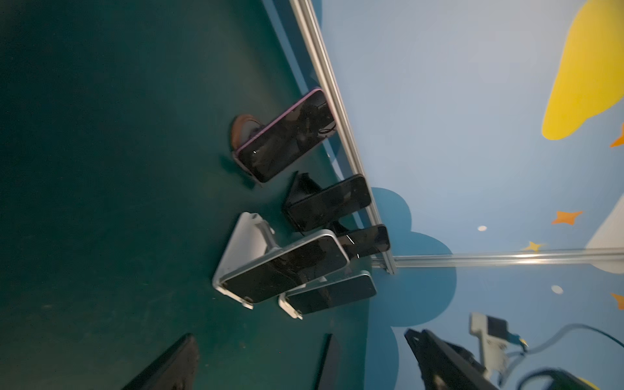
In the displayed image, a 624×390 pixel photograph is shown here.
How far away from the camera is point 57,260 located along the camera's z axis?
158 mm

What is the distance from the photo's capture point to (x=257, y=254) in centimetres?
32.2

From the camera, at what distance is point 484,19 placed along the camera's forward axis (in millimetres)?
377

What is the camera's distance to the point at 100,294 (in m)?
0.18

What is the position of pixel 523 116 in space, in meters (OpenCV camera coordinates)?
(0.461, -0.183, 0.466)

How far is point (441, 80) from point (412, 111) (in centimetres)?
7.5

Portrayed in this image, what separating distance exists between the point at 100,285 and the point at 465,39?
24.34 inches

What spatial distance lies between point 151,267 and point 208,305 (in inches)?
3.12

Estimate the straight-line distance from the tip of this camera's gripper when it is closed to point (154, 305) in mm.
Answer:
190

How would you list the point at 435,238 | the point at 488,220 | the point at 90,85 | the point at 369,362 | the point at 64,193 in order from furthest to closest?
the point at 435,238
the point at 369,362
the point at 488,220
the point at 90,85
the point at 64,193

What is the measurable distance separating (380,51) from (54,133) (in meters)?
0.50

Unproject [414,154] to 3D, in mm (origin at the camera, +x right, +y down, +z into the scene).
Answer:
(287, -133, 588)

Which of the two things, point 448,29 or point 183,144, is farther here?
point 448,29

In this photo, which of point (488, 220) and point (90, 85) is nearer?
point (90, 85)

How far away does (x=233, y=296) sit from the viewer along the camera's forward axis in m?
0.28

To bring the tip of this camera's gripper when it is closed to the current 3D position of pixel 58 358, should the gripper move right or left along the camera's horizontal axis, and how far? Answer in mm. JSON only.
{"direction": "left", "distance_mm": 177}

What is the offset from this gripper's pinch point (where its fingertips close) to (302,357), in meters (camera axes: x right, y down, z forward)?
(-0.011, 0.211, 0.313)

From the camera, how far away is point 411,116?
0.52 m

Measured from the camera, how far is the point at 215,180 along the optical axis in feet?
0.94

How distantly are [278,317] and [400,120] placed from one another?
49.1 centimetres

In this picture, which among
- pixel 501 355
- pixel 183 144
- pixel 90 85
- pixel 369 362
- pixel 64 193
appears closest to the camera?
pixel 64 193

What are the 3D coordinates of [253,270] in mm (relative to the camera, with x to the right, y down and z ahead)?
(-63, 67, 248)

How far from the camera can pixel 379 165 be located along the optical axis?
0.64 metres

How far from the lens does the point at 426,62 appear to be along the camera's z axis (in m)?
0.44

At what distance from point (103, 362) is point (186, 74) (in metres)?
0.28

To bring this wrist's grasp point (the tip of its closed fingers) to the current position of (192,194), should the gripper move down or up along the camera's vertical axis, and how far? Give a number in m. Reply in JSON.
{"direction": "up", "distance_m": 0.065}
